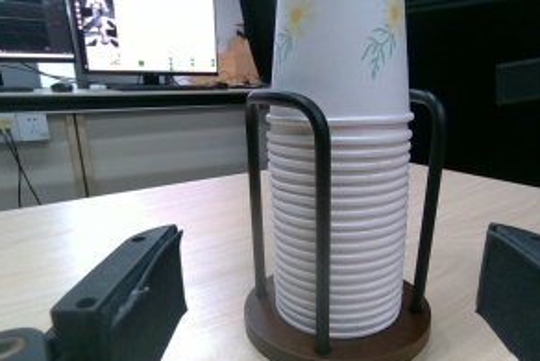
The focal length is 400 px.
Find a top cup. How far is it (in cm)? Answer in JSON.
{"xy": [339, 50], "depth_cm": 16.5}
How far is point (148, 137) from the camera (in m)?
1.577
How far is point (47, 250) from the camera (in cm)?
33.0
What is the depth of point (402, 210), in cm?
19.6
